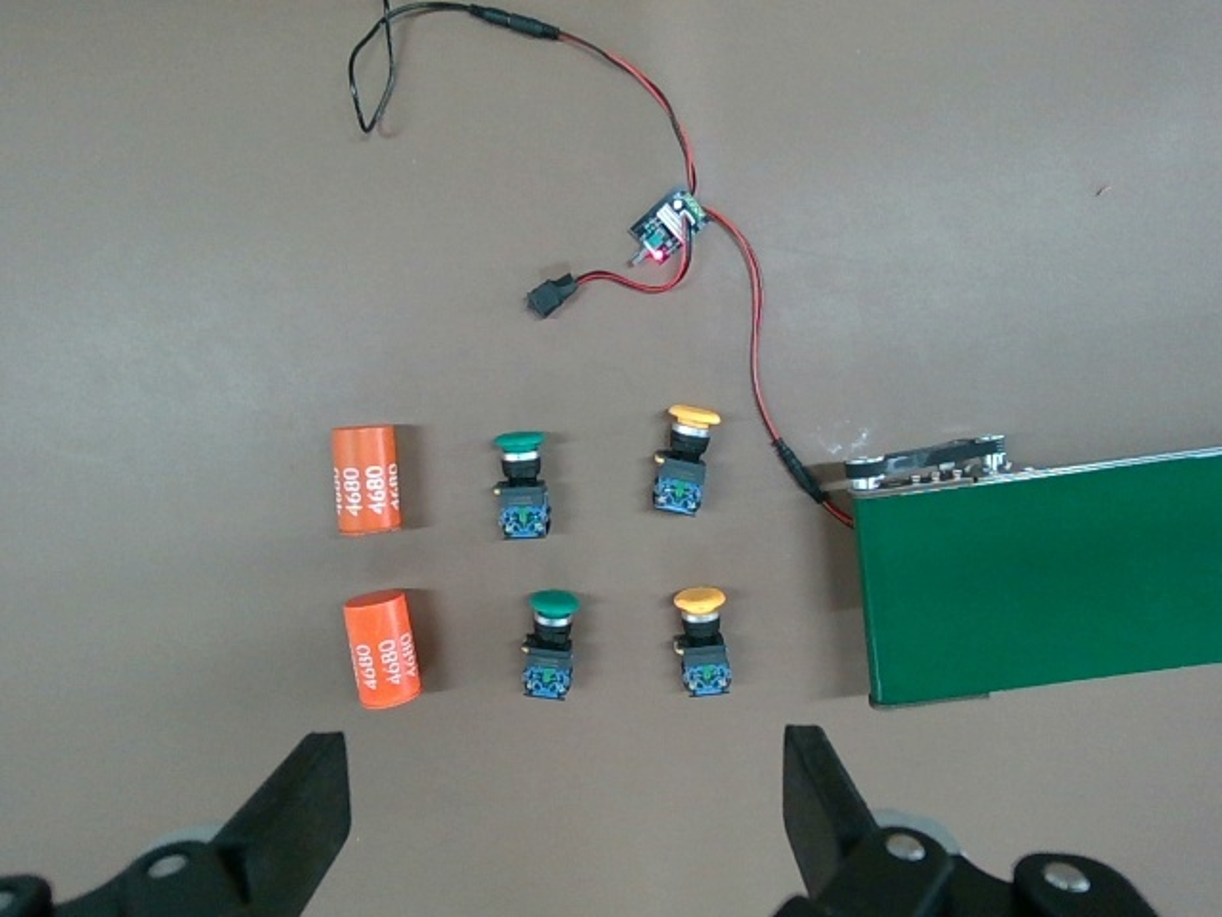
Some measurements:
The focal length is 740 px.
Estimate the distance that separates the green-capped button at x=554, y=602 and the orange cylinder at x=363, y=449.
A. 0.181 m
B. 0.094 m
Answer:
A
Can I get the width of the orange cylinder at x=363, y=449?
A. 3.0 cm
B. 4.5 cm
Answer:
B
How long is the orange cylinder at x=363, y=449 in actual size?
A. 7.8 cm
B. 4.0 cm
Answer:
A
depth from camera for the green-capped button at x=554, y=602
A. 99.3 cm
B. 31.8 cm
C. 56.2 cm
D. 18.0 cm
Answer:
C
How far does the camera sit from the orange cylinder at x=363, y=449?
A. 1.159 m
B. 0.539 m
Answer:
B
